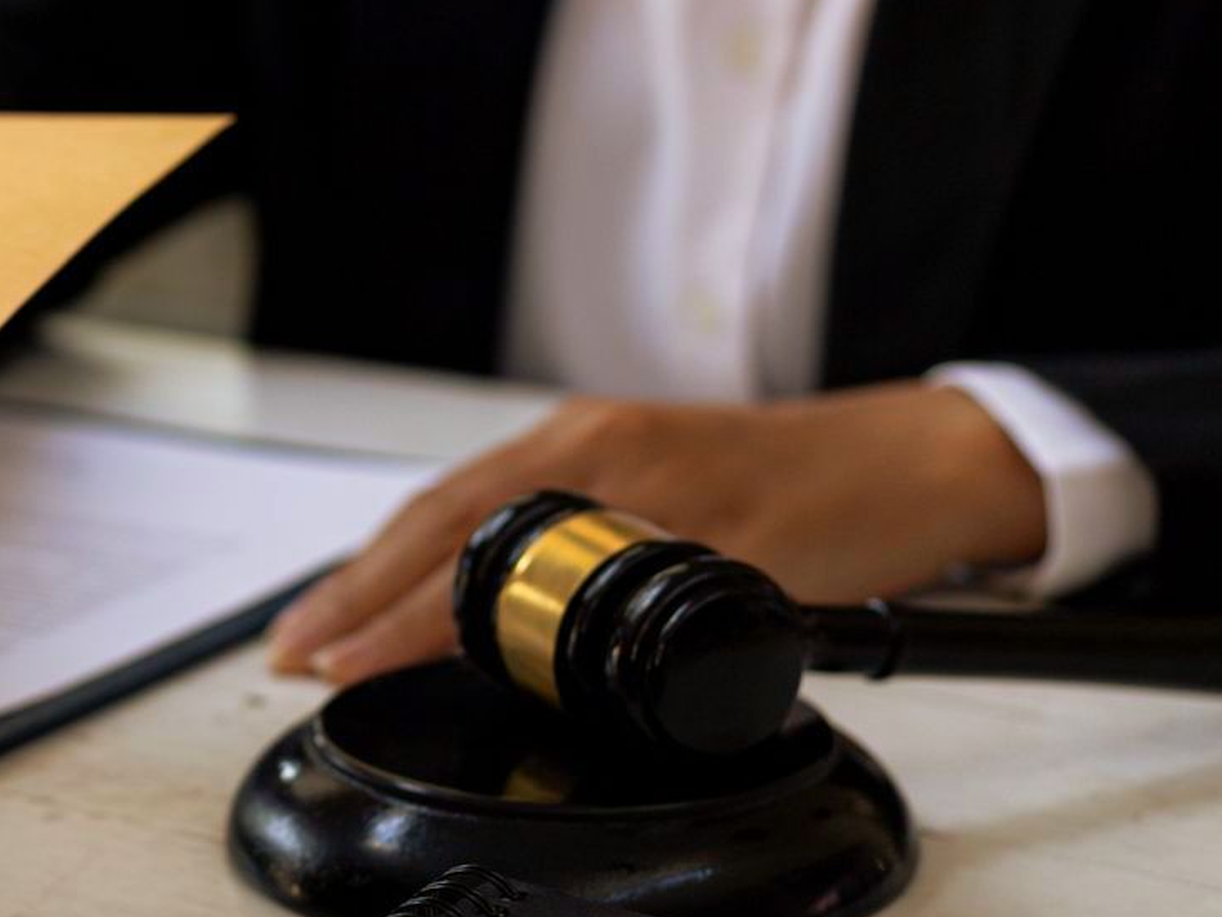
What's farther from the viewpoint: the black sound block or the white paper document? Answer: the white paper document
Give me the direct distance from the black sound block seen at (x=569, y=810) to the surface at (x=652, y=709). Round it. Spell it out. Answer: three centimetres
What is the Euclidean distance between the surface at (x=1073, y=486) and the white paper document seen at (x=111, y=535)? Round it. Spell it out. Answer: twenty-seven centimetres
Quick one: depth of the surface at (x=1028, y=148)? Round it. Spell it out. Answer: one hundred forty-eight centimetres
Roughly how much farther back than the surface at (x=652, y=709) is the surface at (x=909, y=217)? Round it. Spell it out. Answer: forty-eight centimetres
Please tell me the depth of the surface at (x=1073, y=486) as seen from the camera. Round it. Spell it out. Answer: one hundred twenty-five centimetres
